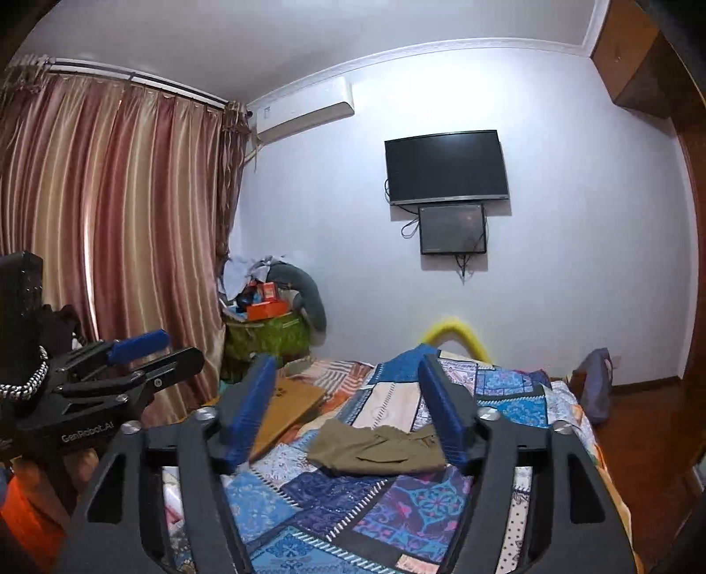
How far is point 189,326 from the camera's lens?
1.592m

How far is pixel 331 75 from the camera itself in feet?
5.427

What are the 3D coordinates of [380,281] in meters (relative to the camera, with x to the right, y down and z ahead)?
(0.226, -0.073, 1.779)

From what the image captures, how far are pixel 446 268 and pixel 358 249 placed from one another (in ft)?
1.935

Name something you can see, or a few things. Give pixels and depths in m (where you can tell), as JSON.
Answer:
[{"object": "orange wooden board", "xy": [287, 410], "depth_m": 0.849}, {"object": "striped curtain", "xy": [110, 242]}]

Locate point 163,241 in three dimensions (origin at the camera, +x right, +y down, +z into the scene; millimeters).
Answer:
(-1189, -335, 1477)

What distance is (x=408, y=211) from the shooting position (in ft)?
5.358

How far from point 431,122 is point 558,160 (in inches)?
33.98

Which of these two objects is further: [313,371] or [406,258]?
[406,258]

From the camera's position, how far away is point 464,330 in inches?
61.28

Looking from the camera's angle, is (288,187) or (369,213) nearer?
(369,213)

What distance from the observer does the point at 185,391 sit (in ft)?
4.763

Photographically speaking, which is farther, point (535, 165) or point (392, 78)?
point (392, 78)

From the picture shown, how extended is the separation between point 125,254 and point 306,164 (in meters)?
1.430

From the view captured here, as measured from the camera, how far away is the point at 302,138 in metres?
1.888

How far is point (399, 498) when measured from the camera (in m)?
0.367

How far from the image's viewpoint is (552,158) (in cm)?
115.8

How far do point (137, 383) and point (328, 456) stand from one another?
526mm
